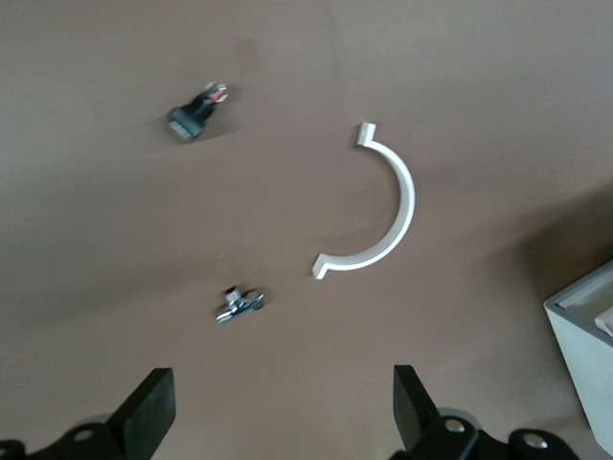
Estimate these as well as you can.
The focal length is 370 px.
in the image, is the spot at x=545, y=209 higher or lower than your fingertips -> Higher.
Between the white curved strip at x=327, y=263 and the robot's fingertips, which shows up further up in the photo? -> The white curved strip at x=327, y=263.
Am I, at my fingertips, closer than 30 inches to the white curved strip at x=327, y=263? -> Yes.
